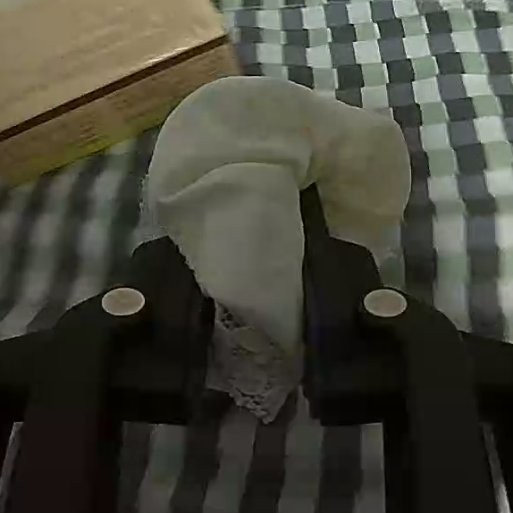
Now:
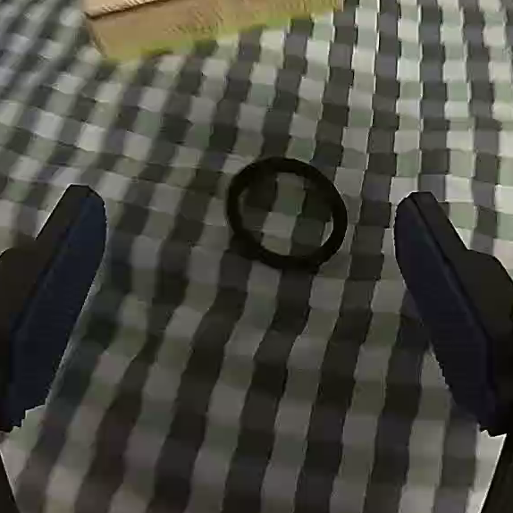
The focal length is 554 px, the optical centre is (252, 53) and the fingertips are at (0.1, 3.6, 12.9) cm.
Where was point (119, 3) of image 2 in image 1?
out of view
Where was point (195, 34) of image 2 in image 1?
[86, 146]
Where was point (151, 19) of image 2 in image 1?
[35, 138]
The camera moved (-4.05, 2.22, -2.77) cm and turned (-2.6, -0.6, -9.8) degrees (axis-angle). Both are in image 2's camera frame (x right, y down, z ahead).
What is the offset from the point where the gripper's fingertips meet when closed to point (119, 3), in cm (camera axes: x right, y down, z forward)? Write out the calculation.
Match in image 1: out of view, so can't triangulate
Depth by eye: about 20.3 cm
Right of the camera = (x - centre x) * depth / focal length = (119 - 252) * 20.3 / 554 = -4.9 cm
Down from the camera = (y - centre y) * depth / focal length = (3 - 53) * 20.3 / 554 = -1.8 cm
Offset = (right, down, depth) - fingertips = (-4.9, -1.8, 20.3) - (0.1, 3.6, 12.9) = (-5.0, -5.4, 7.4) cm
Would the fingertips close on that exact spot? no
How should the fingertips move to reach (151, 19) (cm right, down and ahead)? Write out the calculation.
Match in image 1: (35, 138)
Lens distortion: too large to triangulate
Depth by eye: about 20.9 cm
Right of the camera = (x - centre x) * depth / focal length = (151 - 252) * 20.9 / 554 = -3.8 cm
Down from the camera = (y - centre y) * depth / focal length = (19 - 53) * 20.9 / 554 = -1.3 cm
Offset = (right, down, depth) - fingertips = (-3.8, -1.3, 20.9) - (0.1, 3.6, 12.9) = (-3.9, -4.9, 8.0) cm
Would the fingertips close on that exact spot? no
